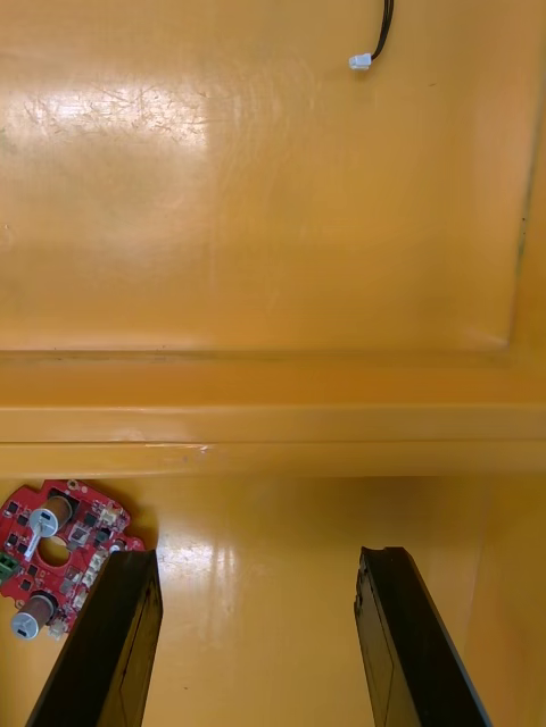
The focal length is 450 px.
Say how much deeper the spot at pixel (468, 582) sits than the spot at pixel (67, 255). (in cm)
5.1
Say whether the spot at pixel (33, 468) is located less than 10 centimeters from the camera that shot this. (yes/no)
No
The spot at pixel (137, 306) and the spot at pixel (403, 144): distance? (in cm)
14.8
Depth to the spot at pixel (137, 306), please. (in cm)
22.1
Please tell me the depth of the spot at pixel (403, 144) as seen from the camera. (in cm)
20.6
What depth would a depth sensor at the camera report for the spot at pixel (131, 24)? (in cm)
19.1
